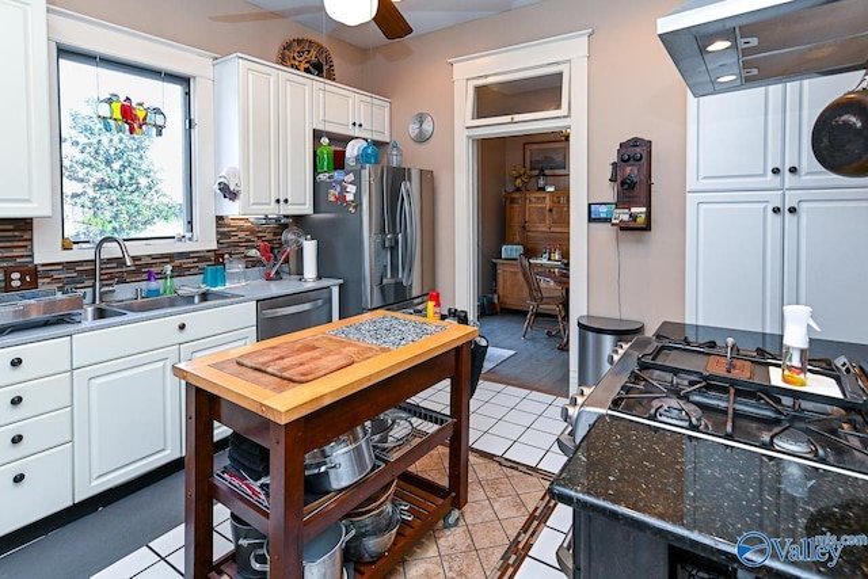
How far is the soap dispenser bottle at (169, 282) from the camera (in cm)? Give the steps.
Edge pixels: (168, 264), (168, 295)
Real size ~ 19.3 cm
Apparent size = 295 - 264 = 31 px
Focal length ~ 490 px
Depth = focal length * real size / apparent size = 490 * 19.3 / 31 = 305.1 cm
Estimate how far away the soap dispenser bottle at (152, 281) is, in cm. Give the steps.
Edge pixels: (152, 269), (149, 297)
Real size ~ 17.5 cm
Apparent size = sqrt((152 - 149)**2 + (297 - 269)**2) = 28 px
Depth = focal length * real size / apparent size = 490 * 17.5 / 28 = 306.2 cm
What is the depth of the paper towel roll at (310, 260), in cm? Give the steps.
Edge pixels: (309, 238), (310, 281)
Real size ~ 32.6 cm
Apparent size = sqrt((310 - 309)**2 + (281 - 238)**2) = 43 px
Depth = focal length * real size / apparent size = 490 * 32.6 / 43 = 371.5 cm
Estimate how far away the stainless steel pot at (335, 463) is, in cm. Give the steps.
Edge pixels: (305, 484), (373, 447)
Real size ~ 25.4 cm
Apparent size = sqrt((373 - 305)**2 + (484 - 447)**2) = 77 px
Depth = focal length * real size / apparent size = 490 * 25.4 / 77 = 161.6 cm
